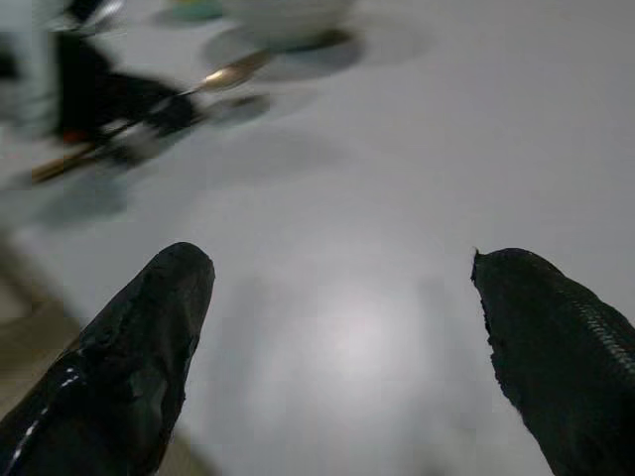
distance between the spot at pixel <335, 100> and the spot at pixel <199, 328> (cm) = 26.6
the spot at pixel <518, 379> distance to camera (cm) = 8.2
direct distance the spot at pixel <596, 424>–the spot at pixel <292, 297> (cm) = 13.8
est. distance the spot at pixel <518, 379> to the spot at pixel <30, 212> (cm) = 25.9
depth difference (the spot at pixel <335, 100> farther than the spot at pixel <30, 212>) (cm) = 9.0
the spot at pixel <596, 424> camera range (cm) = 6.2
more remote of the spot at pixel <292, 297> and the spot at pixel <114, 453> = spot at pixel <292, 297>
